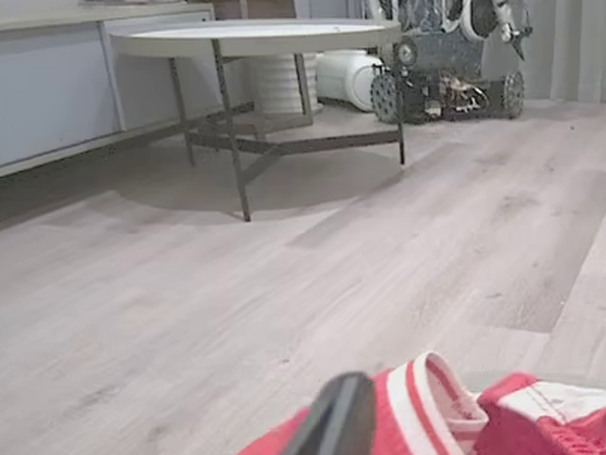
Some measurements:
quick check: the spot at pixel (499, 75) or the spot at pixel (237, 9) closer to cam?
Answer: spot at pixel (237, 9)
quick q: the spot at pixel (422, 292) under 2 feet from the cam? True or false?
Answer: false
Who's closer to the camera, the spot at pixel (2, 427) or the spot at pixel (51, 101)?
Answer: spot at pixel (2, 427)
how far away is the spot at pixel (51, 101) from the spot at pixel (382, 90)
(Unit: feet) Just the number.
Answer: 4.8
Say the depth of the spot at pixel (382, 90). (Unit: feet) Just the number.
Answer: 11.0
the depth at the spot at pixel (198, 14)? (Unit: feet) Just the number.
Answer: 9.3
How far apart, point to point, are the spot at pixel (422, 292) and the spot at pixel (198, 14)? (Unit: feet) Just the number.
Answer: 5.5
